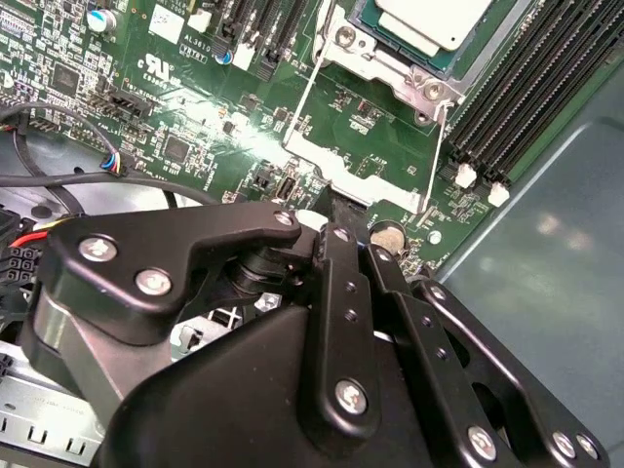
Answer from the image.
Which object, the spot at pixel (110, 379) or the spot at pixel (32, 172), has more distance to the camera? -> the spot at pixel (32, 172)
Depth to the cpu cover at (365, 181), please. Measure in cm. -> 20.4 centimeters
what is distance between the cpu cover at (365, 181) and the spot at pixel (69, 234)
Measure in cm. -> 15.5 centimeters
